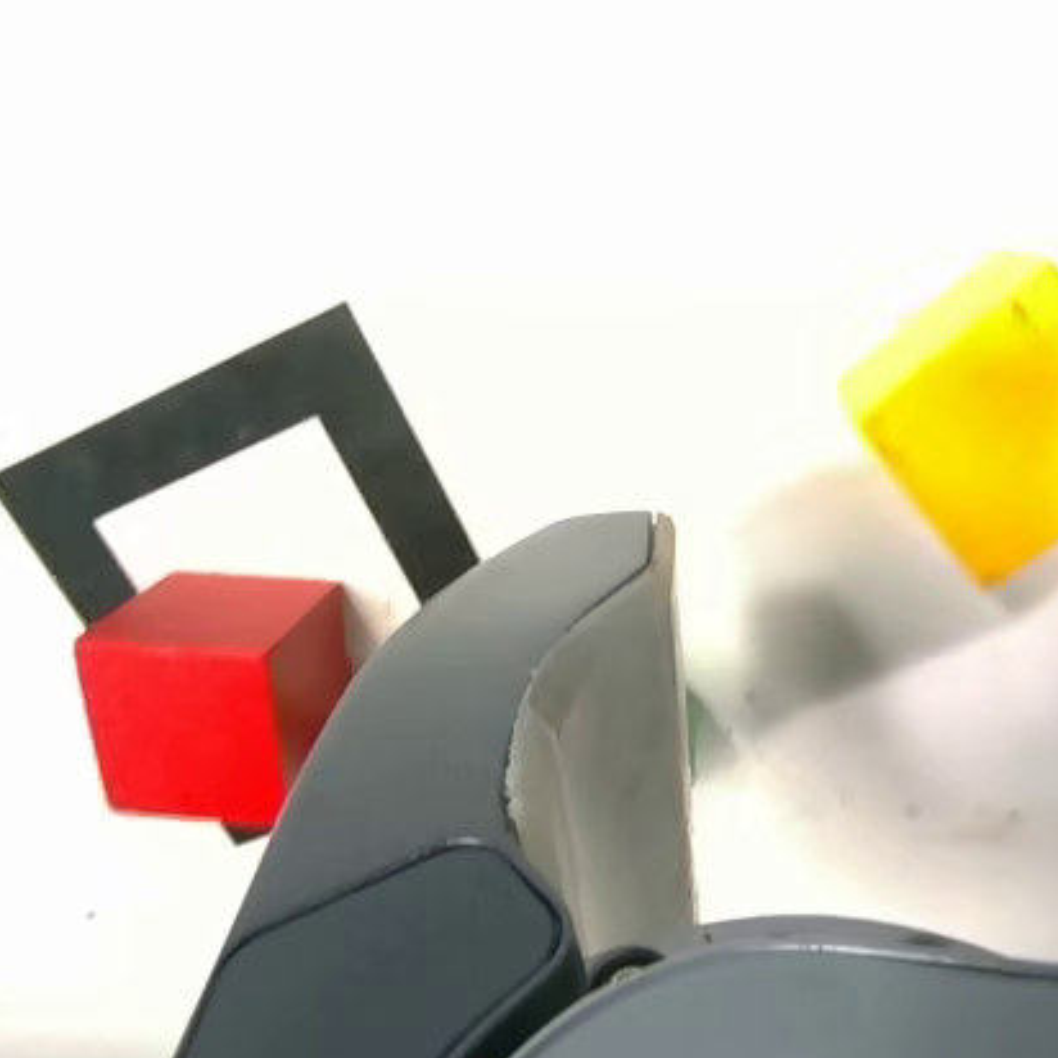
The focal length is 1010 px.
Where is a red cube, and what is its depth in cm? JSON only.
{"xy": [214, 679], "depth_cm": 19.5}
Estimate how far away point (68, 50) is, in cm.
19.1
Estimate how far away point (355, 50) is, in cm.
18.7
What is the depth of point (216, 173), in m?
0.197
